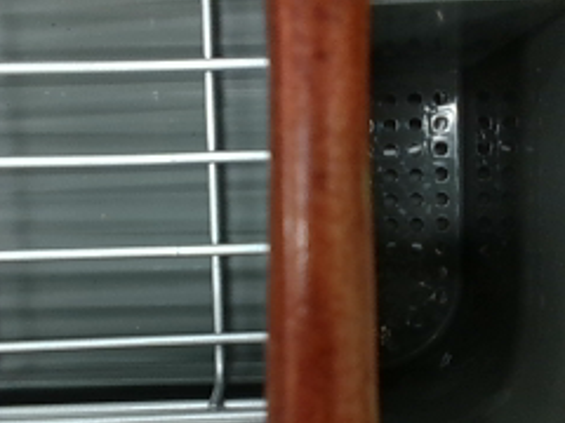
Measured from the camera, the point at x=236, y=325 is 0.25 meters away.
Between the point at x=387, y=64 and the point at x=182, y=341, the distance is 0.11 meters.
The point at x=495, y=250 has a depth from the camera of 0.21 meters.
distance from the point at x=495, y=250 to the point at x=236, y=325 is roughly 0.09 meters
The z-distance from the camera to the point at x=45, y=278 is 0.25 meters.
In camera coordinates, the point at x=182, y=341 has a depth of 0.24 meters.
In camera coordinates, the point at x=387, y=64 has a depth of 0.21 meters.
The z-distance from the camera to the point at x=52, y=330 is 0.25 meters.
